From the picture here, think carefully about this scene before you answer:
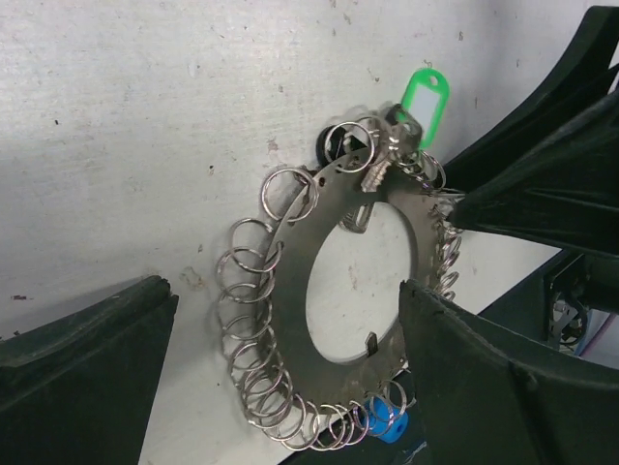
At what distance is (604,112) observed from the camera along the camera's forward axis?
182 millimetres

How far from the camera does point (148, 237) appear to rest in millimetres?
145

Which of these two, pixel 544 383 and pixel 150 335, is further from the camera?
pixel 150 335

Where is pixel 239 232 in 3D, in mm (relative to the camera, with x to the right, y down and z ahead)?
(-29, 0, 169)

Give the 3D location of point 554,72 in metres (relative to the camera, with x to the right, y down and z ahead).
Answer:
(0.129, -0.084, 0.224)

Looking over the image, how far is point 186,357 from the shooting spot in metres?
0.162

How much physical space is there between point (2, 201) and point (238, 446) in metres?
0.138

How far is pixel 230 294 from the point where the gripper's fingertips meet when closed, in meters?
0.032

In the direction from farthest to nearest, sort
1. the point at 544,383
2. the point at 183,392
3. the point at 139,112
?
1. the point at 183,392
2. the point at 139,112
3. the point at 544,383

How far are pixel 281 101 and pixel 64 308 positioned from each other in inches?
4.40

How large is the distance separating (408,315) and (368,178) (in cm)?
8.8

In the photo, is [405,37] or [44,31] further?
[405,37]

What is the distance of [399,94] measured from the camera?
222 mm

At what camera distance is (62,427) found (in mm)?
80

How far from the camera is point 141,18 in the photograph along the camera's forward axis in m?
0.133

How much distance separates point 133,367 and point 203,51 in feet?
0.354

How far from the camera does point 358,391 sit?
23.1cm

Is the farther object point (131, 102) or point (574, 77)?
point (574, 77)

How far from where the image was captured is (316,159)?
0.625 feet

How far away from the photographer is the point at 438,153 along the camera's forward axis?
0.253 metres

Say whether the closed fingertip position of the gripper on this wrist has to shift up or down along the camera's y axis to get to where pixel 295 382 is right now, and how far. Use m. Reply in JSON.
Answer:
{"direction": "down", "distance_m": 0.053}

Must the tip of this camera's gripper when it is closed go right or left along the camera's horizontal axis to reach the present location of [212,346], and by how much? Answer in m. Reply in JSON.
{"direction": "left", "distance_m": 0.030}

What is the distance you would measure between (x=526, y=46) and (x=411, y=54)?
0.138 m

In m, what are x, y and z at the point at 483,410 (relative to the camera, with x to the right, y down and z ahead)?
(0.033, 0.034, 0.079)

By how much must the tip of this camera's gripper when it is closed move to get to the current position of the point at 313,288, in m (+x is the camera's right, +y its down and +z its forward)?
(0.012, 0.008, 0.053)

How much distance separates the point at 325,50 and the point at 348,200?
0.068 metres

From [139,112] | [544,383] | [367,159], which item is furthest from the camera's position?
[367,159]
